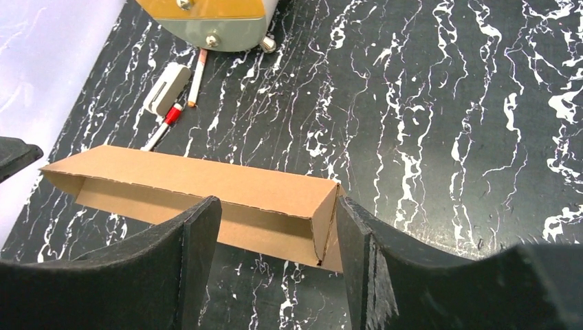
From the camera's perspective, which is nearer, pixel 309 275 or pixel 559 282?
pixel 559 282

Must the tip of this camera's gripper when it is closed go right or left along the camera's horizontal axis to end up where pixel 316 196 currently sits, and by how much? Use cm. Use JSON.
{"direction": "right", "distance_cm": 2.5}

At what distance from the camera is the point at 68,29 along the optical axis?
66.0 cm

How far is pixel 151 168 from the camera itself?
26.2 centimetres

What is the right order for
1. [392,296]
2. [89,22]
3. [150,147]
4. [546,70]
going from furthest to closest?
[89,22], [150,147], [546,70], [392,296]

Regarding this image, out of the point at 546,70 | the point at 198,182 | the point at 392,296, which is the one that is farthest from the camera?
the point at 546,70

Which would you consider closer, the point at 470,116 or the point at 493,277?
the point at 493,277

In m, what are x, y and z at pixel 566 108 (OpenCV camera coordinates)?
(0.325, -0.071, 0.350)

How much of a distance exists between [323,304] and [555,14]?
48.3cm

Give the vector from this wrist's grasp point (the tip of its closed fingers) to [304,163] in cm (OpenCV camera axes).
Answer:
(2.5, -2.5, 28.2)

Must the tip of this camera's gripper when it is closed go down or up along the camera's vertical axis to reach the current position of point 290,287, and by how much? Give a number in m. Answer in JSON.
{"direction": "down", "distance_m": 0.134}

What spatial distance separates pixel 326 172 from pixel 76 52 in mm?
662

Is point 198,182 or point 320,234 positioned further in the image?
point 198,182

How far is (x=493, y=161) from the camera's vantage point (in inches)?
13.95

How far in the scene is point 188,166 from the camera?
10.23 inches

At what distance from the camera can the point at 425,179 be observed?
0.372 metres

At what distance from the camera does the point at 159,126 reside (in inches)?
21.56

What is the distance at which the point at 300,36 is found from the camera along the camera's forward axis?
51.7 centimetres

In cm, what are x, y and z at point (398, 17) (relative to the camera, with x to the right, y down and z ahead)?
(16.8, -23.8, 46.8)

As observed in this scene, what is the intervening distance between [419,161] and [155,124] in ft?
1.502

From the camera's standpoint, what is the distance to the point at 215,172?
249 millimetres

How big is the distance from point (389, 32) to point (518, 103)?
0.681 ft

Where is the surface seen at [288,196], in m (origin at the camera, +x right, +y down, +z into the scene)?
(-0.003, 0.020, 0.211)

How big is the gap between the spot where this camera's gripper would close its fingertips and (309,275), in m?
0.258

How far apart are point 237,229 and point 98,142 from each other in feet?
1.637

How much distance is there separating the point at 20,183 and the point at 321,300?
656 mm

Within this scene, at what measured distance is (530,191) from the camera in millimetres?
333
